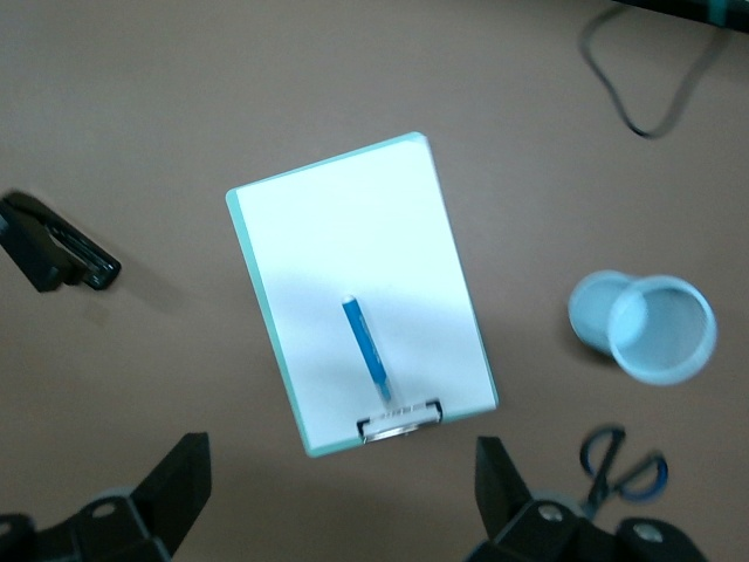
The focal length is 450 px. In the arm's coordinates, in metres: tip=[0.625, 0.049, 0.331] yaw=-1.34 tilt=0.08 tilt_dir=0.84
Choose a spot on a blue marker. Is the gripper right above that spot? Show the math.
Blue marker: pixel (352, 309)
Going straight down, the gripper lands at: (378, 322)
Error right in the picture ≈ -0.026 m
Error up in the picture ≈ 0.015 m
Picture right, in the arm's axes = (cos(yaw), sin(yaw)) = (cos(-1.34), sin(-1.34)) = (0.229, -0.973)
Picture up, in the arm's axes = (-sin(yaw), cos(yaw)) = (0.973, 0.229)
Move = error right * picture right + error up * picture up = -0.026 * (0.229, -0.973) + 0.015 * (0.973, 0.229) = (0.009, 0.029) m
New position = tip + move = (0.625, 0.049) + (0.009, 0.029) = (0.634, 0.078) m
Length of the move = sqrt(0.009^2 + 0.029^2) = 0.030 m
Lined up (within 0.02 m)? 0.030 >= 0.02, so no
